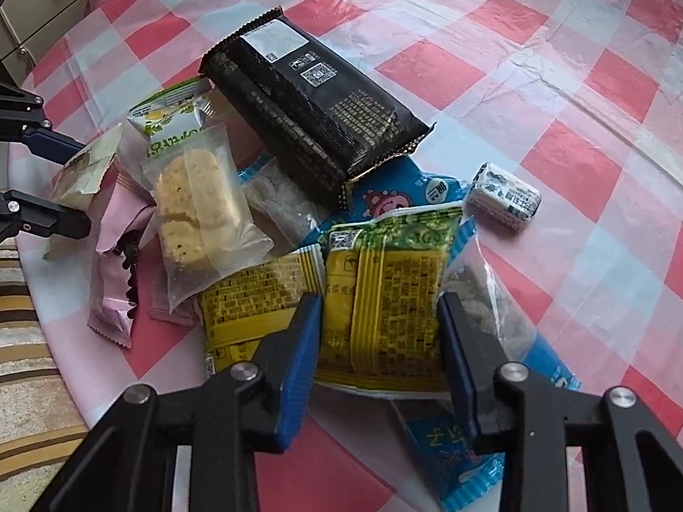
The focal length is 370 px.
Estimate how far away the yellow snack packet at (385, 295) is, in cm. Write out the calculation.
Real span ≈ 3.6 cm
Opposite edges: (326, 290), (436, 300)
Span in pixels = √((436 - 326)² + (300 - 290)²) = 110 px
Depth = focal length · real span / span in pixels = 370 · 3.6 / 110 = 12.1 cm
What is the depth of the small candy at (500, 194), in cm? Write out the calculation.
Real span ≈ 3.4 cm
Opposite edges: (474, 179), (534, 214)
Span in pixels = √((534 - 474)² + (214 - 179)²) = 69 px
Depth = focal length · real span / span in pixels = 370 · 3.4 / 69 = 18.2 cm
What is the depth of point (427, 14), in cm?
27.4
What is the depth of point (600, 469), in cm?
5.2
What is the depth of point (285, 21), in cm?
19.4
